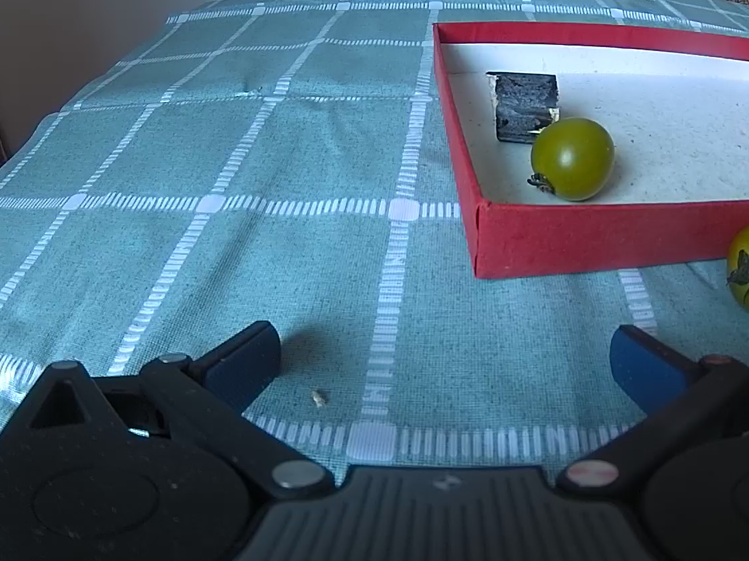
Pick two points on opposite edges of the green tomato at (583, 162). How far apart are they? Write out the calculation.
Physical size ~ 3.4 cm
Edges: (534, 142), (610, 173)
Size in pixels = sqrt((610 - 534)**2 + (173 - 142)**2) = 82 px
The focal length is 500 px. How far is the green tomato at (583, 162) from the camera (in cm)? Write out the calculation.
Distance from the camera = focal length * physical size / size in pixels = 500 * 3.4 / 82 = 20.7 cm
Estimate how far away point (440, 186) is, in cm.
22.7
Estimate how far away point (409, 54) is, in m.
0.36
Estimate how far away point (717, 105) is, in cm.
29.8
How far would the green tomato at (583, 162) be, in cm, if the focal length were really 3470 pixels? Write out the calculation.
Distance from the camera = focal length * physical size / size in pixels = 3470 * 3.4 / 82 = 143.9 cm
